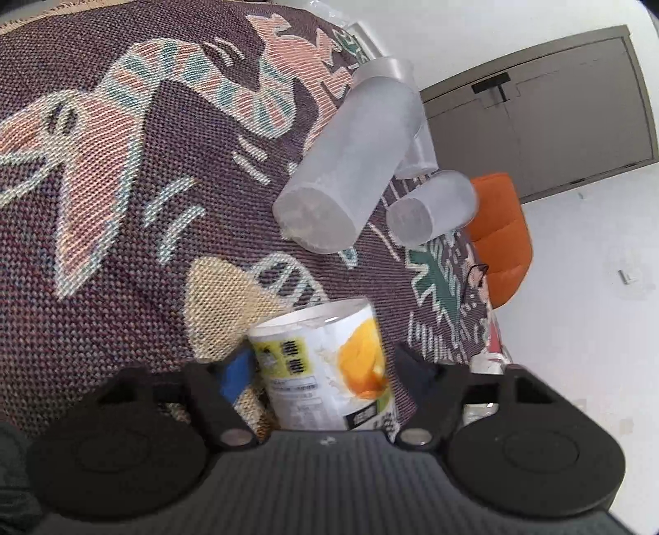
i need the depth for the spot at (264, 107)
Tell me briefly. I'd estimate 199 millimeters.
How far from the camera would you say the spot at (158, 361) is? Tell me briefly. It's about 111 millimeters away.
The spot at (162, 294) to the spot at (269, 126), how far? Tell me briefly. Roughly 142 millimeters in a straight line.
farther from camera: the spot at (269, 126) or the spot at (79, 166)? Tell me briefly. I'd go with the spot at (269, 126).
